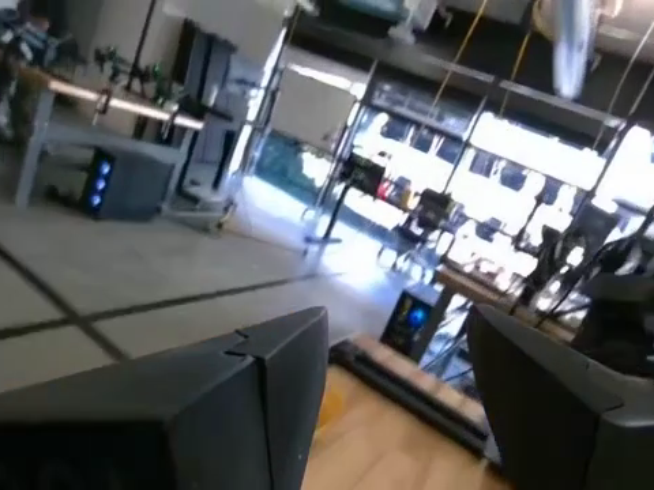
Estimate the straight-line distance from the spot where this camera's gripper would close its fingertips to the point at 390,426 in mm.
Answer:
653

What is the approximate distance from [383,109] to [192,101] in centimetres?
201.4

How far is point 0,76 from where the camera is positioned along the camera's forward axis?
10.182 ft

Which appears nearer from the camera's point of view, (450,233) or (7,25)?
(7,25)

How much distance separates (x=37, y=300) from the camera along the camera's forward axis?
2125 millimetres

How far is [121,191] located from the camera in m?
3.286

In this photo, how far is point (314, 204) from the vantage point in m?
5.038

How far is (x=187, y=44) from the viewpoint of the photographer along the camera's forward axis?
151.95 inches

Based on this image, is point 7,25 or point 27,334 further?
point 7,25

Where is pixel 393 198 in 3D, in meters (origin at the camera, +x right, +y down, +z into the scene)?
(0.699, -0.492, 4.605)

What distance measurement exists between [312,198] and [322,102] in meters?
1.052

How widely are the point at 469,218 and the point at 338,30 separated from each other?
256.6cm

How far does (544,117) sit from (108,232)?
159.47 inches

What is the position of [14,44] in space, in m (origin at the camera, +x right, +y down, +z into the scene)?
(-2.112, -1.362, 3.132)

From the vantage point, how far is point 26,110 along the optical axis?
299.5 cm

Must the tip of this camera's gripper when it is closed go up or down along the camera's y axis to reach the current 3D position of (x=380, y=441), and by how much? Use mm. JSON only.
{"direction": "down", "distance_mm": 275}

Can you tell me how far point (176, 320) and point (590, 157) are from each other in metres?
3.983

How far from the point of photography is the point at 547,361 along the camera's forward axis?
7.1 centimetres

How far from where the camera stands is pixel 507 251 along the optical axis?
162.33 inches

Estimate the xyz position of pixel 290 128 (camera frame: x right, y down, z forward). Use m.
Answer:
(-0.398, -1.315, 5.040)

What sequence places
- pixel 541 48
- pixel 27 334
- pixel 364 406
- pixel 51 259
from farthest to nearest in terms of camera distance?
pixel 541 48
pixel 51 259
pixel 27 334
pixel 364 406

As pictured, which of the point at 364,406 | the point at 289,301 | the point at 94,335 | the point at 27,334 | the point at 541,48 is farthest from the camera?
the point at 541,48

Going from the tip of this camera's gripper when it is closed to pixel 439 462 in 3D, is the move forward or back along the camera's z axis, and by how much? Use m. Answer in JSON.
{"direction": "forward", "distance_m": 0.550}

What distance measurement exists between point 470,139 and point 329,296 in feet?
7.508

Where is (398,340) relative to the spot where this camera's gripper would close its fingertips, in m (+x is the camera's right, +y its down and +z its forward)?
(0.440, 0.590, 2.666)

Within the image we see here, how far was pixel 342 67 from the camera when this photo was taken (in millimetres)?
4949

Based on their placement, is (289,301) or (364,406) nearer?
(364,406)
